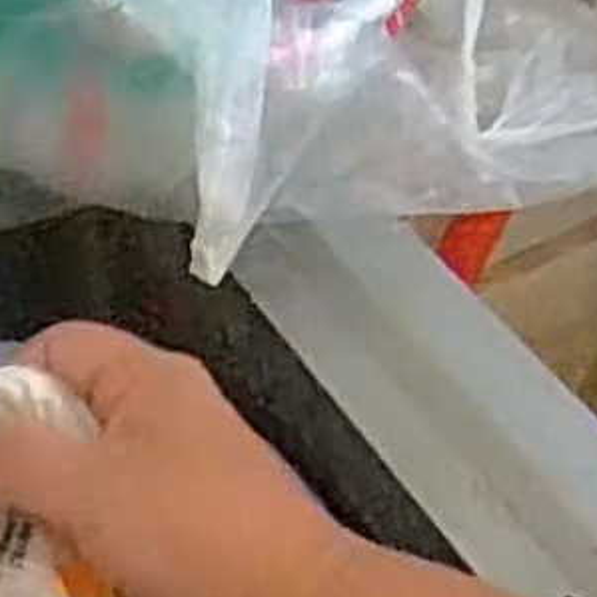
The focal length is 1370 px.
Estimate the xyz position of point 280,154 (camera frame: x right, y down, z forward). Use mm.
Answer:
(-7, -54, 514)

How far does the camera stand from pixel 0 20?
1.578 ft

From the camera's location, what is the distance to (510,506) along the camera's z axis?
1.582 ft

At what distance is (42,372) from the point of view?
405mm

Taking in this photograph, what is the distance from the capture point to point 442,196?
573 mm

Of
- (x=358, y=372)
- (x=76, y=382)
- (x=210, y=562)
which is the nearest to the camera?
(x=210, y=562)

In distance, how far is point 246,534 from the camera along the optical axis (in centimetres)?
36.7

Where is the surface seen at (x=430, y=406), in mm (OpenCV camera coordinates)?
(47, 38, 506)

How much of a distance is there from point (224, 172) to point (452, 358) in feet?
0.36

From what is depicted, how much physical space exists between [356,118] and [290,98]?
0.06 meters

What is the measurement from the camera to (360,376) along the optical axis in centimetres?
52.1

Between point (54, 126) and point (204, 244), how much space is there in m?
0.08

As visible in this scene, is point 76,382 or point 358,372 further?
point 358,372

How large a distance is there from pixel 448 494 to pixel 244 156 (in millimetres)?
138

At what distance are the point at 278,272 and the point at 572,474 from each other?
0.14m

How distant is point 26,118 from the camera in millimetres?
525

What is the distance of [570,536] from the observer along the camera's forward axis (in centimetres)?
47.4

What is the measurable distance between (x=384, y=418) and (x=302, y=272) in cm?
7.6

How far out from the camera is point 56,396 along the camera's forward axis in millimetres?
403

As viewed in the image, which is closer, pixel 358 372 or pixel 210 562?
pixel 210 562

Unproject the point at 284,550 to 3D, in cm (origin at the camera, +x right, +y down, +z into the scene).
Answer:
(-0.4, 6.5, 36.3)

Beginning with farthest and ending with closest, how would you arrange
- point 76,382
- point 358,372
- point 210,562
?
point 358,372 → point 76,382 → point 210,562
